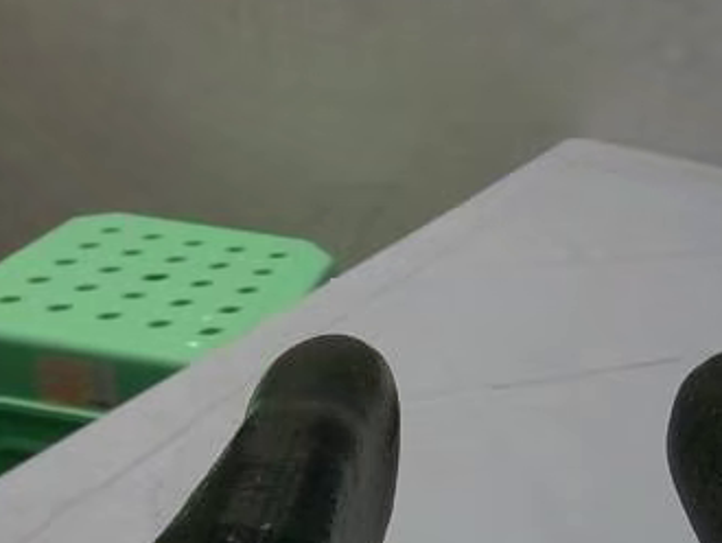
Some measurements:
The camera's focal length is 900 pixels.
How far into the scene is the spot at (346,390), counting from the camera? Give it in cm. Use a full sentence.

The depth of the spot at (346,390) is 8.6 cm.

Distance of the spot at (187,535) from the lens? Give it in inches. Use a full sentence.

From the lens, the spot at (187,535) is about 2.6 in away.

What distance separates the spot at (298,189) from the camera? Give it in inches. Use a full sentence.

From the viewpoint of this photo, the spot at (298,189) is 37.8 in away.

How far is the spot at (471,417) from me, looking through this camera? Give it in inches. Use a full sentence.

From the lens, the spot at (471,417) is about 12.9 in away.

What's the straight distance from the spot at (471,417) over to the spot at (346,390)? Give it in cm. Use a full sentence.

Taking depth into account, the spot at (471,417) and the spot at (346,390) are 24.9 cm apart.

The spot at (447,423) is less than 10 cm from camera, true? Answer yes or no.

no

